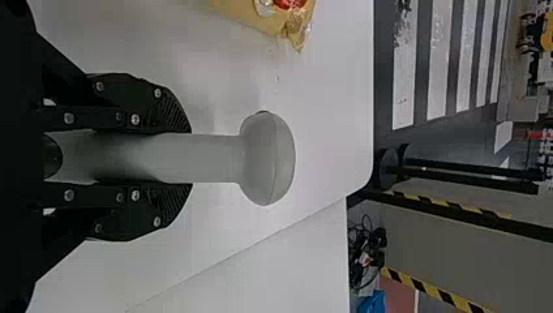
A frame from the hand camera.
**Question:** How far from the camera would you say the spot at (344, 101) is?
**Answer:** The spot at (344, 101) is at a depth of 16.1 inches.

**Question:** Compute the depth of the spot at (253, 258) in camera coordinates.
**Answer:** The spot at (253, 258) appears at a camera distance of 14.1 inches.

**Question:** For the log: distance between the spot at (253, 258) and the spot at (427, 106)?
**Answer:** distance from the spot at (253, 258) to the spot at (427, 106) is roughly 108.6 inches

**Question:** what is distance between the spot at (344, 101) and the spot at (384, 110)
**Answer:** Taking depth into account, the spot at (344, 101) and the spot at (384, 110) are 71.5 inches apart.

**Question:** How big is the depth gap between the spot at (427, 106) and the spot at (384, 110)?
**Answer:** Seen from the camera, the spot at (427, 106) lies further off than the spot at (384, 110) by about 22.7 inches.

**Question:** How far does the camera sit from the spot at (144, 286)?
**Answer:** The depth of the spot at (144, 286) is 9.3 inches.

